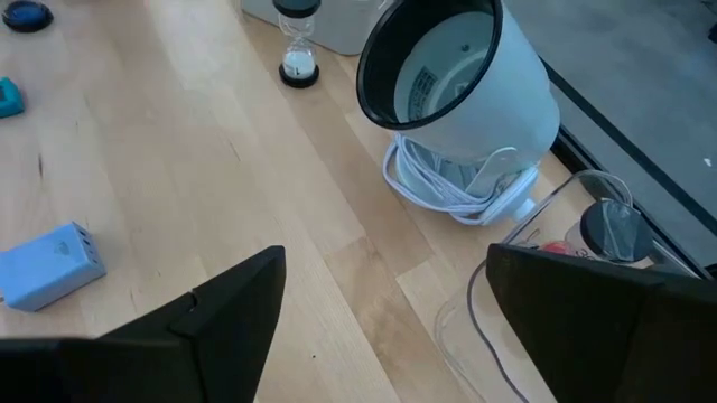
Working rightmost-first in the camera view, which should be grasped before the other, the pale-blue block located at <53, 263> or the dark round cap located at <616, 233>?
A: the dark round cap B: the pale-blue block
A
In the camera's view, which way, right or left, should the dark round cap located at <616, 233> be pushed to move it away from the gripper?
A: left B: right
B
